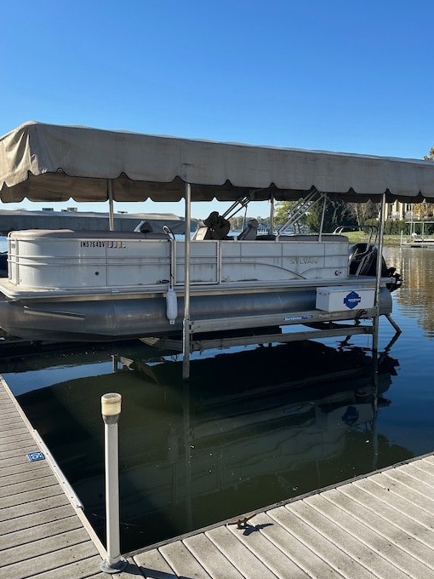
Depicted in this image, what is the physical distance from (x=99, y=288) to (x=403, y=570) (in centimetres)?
538

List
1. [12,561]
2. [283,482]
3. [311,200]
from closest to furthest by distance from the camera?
[12,561] < [283,482] < [311,200]

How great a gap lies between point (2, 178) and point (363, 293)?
21.5 ft

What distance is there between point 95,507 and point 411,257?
38.8m

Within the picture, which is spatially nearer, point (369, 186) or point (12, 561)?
point (12, 561)

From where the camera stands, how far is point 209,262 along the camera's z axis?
782 centimetres

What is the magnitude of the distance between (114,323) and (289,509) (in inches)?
166

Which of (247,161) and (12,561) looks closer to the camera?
(12,561)

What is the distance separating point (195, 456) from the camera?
573 centimetres

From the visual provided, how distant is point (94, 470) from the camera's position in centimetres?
529

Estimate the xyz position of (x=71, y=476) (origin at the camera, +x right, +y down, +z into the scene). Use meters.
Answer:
(-1.60, 2.06, 5.16)

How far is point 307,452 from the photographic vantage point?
19.0ft

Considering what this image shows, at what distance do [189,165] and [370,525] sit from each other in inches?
201

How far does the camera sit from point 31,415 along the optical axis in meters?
6.88

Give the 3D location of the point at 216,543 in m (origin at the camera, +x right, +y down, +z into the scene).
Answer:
(0.00, 1.72, 3.16)

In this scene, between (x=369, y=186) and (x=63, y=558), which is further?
(x=369, y=186)

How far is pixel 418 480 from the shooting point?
411cm

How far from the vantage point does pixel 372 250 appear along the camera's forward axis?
10.0 m

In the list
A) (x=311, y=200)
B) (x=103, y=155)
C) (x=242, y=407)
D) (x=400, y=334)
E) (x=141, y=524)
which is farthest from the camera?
(x=400, y=334)

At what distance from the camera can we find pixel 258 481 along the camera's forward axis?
16.7 ft

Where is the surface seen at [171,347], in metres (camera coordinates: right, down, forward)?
(-0.76, 0.97, 7.74)

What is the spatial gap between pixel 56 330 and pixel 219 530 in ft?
14.6

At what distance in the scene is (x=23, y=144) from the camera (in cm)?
580
